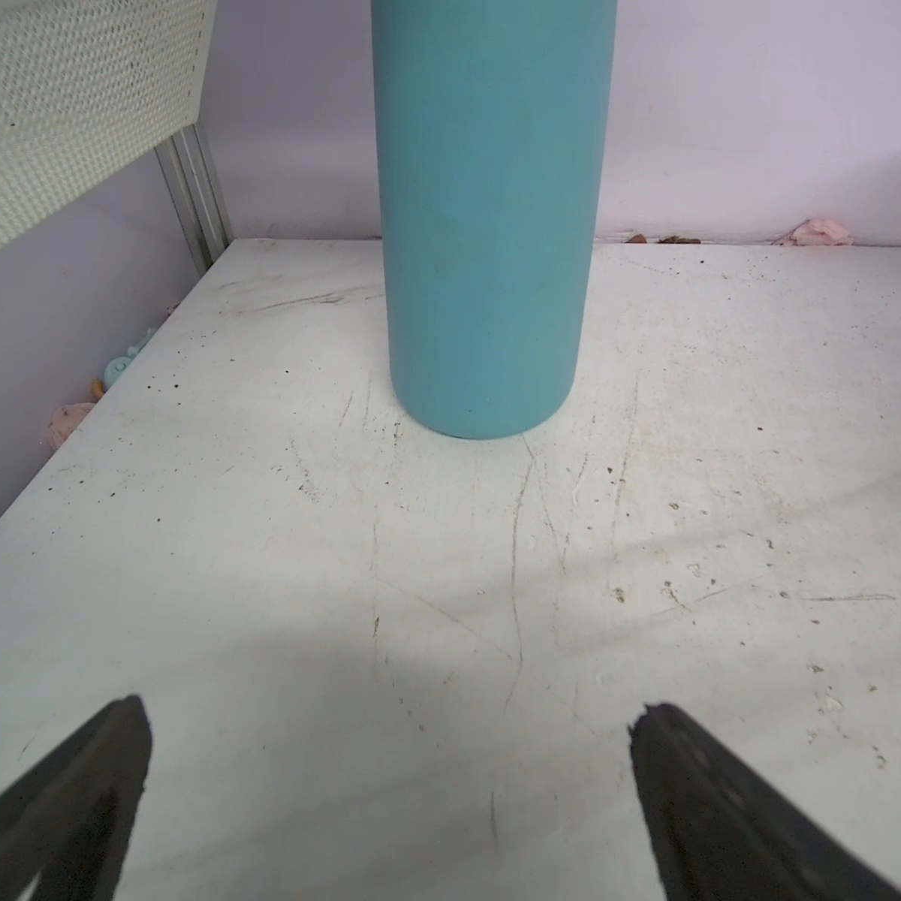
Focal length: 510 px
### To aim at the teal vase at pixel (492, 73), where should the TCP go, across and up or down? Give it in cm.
2.9 centimetres to the right / 11.3 centimetres up

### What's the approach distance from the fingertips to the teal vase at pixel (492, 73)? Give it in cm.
approx. 12.7 centimetres

